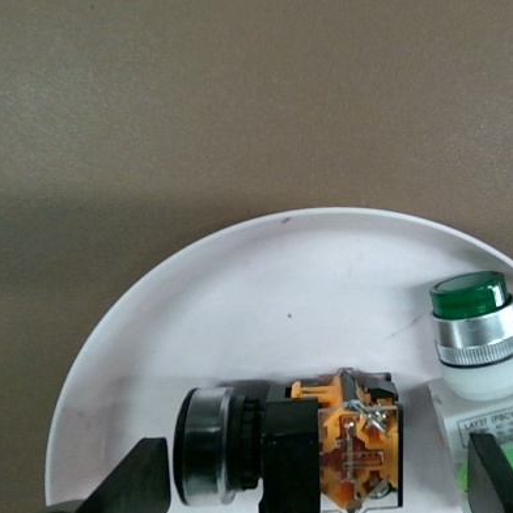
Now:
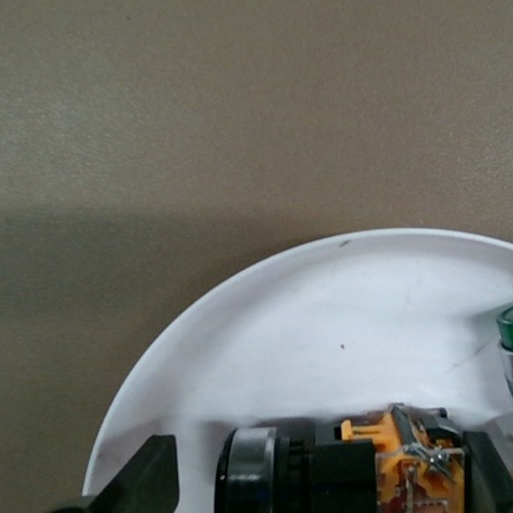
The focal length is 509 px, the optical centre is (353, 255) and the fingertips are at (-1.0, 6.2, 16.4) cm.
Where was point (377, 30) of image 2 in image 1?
[324, 23]
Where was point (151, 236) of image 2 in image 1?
[114, 211]
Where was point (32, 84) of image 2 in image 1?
[2, 67]
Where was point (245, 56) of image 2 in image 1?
[201, 45]
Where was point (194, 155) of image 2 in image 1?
[153, 136]
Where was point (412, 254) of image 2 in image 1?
[354, 232]
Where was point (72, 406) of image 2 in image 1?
[41, 365]
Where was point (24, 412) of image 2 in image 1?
out of view
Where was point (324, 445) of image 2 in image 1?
[274, 402]
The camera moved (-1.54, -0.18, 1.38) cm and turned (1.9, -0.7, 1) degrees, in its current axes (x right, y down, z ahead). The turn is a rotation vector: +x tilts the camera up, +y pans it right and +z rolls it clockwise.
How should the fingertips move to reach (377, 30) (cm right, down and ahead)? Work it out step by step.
Same point in image 1: (324, 23)
Lens distortion: small
Without the rotation = (324, 23) rotated by (-1.9, 0.7, -1) degrees = (327, 44)
Disparity in x = 327 - 377 = -50 px
Pixels from centre = 327 - 353 = -26 px
Depth = (focal length * move right - pixels from centre * move ahead) / disparity = (509 * (-1.54) - (-26) * 1.38) / (-50) = (-783.86 - (-35.88)) / (-50) = -747.98 / (-50) = 15.0 cm
Right of the camera = (x - centre x) * depth / focal length = (377 - 353) * 15.0 / 509 = 0.7 cm
Down from the camera = (y - centre y) * depth / focal length = (30 - 255) * 15.0 / 509 = -6.6 cm
From the fingertips = (right, down, depth) - fingertips = (0.7, -6.6, 15.0) - (-1.0, 6.2, 16.4) = (1.7, -12.8, -1.4) cm
Is that point where the fingertips would close? no
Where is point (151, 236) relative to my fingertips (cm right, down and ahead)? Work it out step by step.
Same point in image 1: (114, 211)
Lens distortion: small
Without the rotation = (114, 211) rotated by (-1.9, 0.7, -1) degrees = (121, 232)
Disparity in x = 121 - 151 = -30 px
Pixels from centre = 121 - 353 = -232 px
Depth = (focal length * move right - pixels from centre * move ahead) / disparity = (509 * (-1.54) - (-232) * 1.38) / (-30) = (-783.86 - (-320.16)) / (-30) = -463.7 / (-30) = 15.5 cm
Right of the camera = (x - centre x) * depth / focal length = (151 - 353) * 15.5 / 509 = -6.2 cm
Down from the camera = (y - centre y) * depth / focal length = (236 - 255) * 15.5 / 509 = -0.6 cm
From the fingertips = (right, down, depth) - fingertips = (-6.2, -0.6, 15.5) - (-1.0, 6.2, 16.4) = (-5.2, -6.8, -0.9) cm
Is that point where the fingertips would close? no
